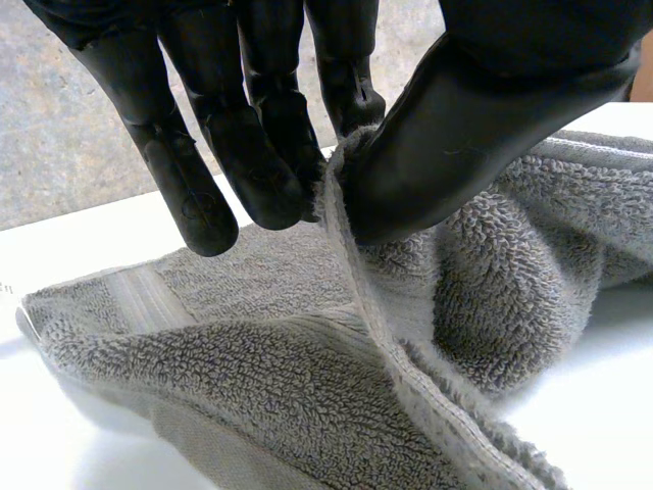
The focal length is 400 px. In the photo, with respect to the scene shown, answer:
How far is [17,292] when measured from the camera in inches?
14.55

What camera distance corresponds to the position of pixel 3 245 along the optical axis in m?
0.482

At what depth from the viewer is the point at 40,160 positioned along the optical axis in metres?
0.530

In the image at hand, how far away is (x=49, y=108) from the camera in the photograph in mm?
518

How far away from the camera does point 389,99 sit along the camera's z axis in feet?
2.606

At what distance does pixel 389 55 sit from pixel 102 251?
24.25 inches

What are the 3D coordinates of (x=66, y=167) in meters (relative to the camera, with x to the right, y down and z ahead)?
(-0.360, -0.111, 0.548)

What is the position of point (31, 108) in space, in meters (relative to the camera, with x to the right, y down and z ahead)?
(-0.380, -0.179, 0.509)

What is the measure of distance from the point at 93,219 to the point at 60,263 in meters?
0.131

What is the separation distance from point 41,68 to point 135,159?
0.495ft

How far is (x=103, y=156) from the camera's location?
1.859 ft

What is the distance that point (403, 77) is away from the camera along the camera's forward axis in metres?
0.796

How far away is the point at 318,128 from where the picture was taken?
73.2 cm

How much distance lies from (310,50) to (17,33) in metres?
0.406

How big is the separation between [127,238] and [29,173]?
0.659ft

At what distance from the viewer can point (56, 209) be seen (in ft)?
1.825

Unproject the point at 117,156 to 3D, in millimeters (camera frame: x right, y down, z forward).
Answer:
(-303, -133, 576)

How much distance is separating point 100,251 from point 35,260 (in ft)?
0.234
